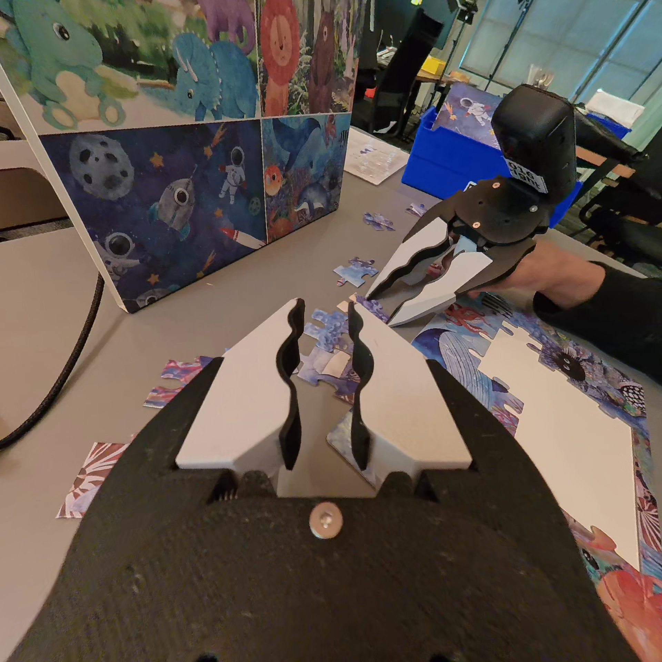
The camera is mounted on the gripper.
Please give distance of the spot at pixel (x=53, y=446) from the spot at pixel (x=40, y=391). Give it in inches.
1.4 in
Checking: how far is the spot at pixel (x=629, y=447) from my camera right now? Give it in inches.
9.6 in
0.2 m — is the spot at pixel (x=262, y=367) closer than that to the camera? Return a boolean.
true
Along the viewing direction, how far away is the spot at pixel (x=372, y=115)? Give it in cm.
192.5 cm
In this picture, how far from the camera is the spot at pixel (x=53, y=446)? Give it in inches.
5.6 in
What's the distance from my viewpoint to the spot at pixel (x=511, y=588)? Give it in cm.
4.3 cm
